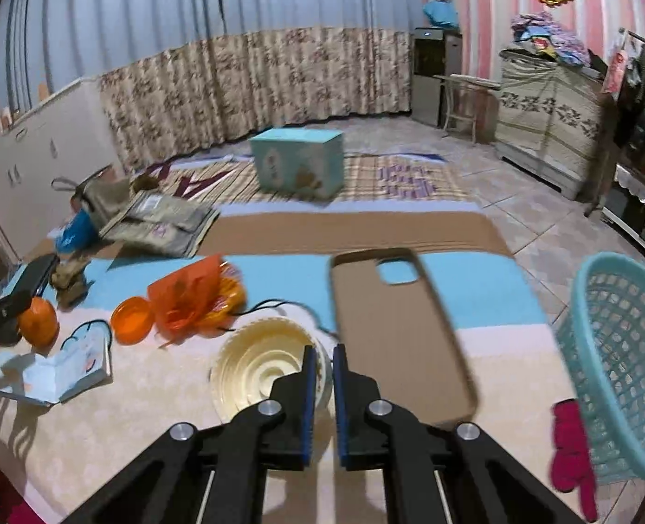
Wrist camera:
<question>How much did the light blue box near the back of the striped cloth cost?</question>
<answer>Can't tell from a photo.</answer>
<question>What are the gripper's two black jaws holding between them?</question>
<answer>They aren't holding anything, as the space between the jaws is empty.</answer>
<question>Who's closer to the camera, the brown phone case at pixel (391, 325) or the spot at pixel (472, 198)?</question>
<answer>The brown phone case at pixel (391, 325).</answer>
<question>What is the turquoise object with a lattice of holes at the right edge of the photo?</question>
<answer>It is a plastic basket.</answer>
